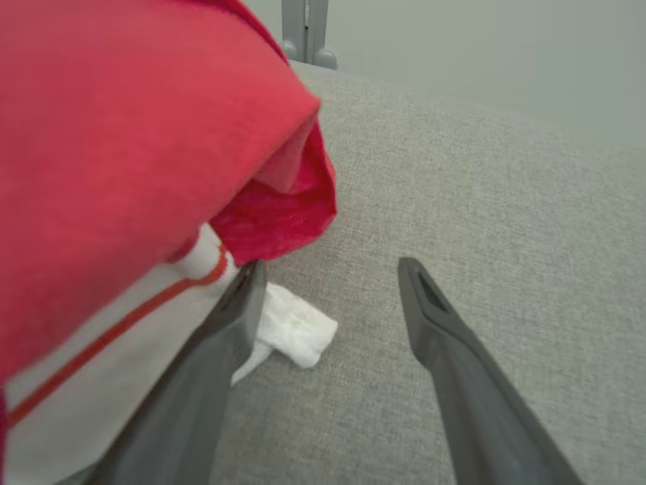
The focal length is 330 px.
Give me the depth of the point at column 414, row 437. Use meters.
0.110 meters from the camera.
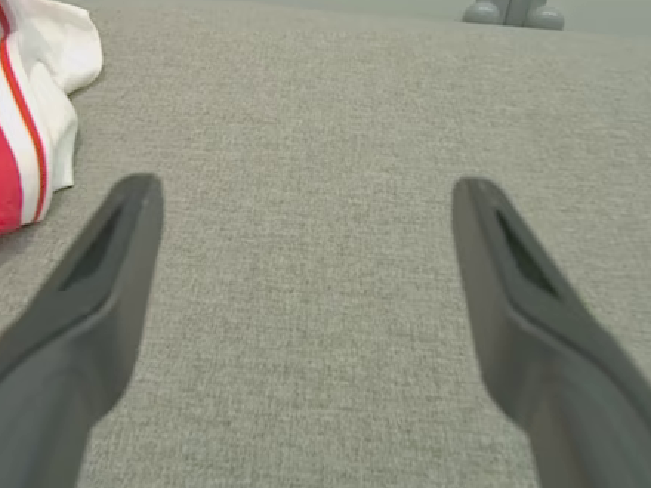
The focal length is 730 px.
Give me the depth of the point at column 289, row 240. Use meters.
0.271 meters from the camera.
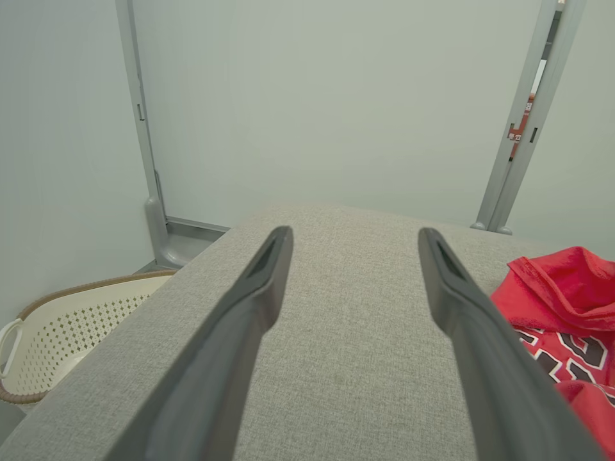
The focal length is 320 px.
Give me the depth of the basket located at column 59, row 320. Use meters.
0.637 meters from the camera.
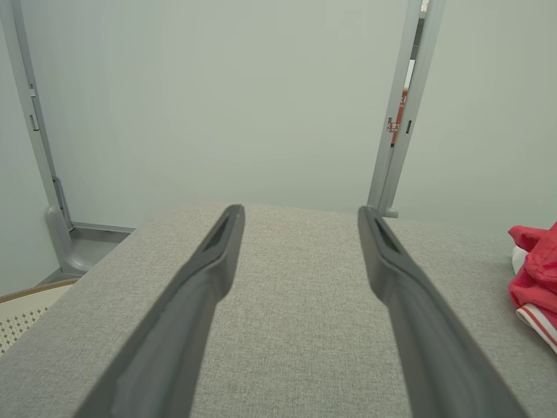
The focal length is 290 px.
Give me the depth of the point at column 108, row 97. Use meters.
0.765 meters from the camera.
